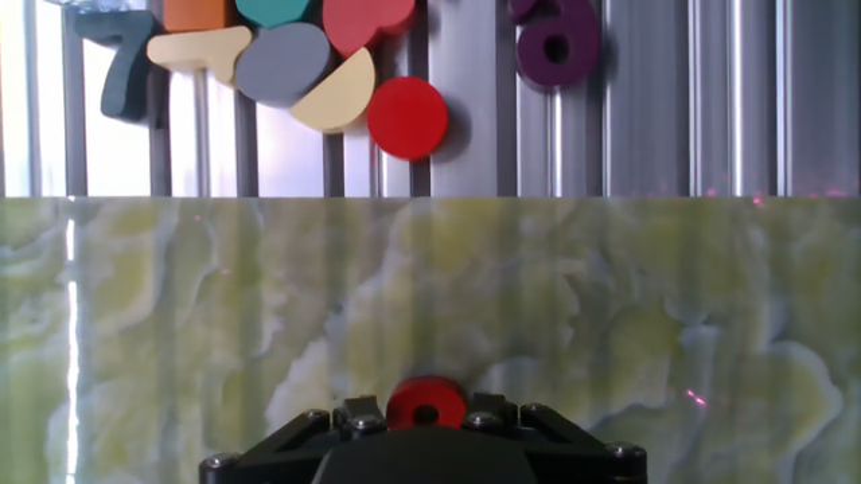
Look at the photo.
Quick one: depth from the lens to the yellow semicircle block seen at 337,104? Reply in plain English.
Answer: Looks like 25.3 centimetres.
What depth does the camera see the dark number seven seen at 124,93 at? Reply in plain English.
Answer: Somewhere near 25.7 centimetres.
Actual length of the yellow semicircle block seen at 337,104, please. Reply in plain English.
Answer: Looks like 3.5 centimetres.
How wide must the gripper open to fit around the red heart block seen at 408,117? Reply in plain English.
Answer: Approximately 3.3 centimetres.
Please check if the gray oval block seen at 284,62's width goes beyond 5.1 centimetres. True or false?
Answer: False
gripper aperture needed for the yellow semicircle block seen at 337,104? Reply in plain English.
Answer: The yellow semicircle block seen at 337,104: about 2.2 centimetres.
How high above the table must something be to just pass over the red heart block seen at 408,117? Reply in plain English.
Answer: It reaches 1.8 centimetres.
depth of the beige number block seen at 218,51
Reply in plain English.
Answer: It's roughly 25.7 centimetres from the lens.
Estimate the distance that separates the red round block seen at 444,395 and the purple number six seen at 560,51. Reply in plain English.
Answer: About 15.2 centimetres, straight-line.
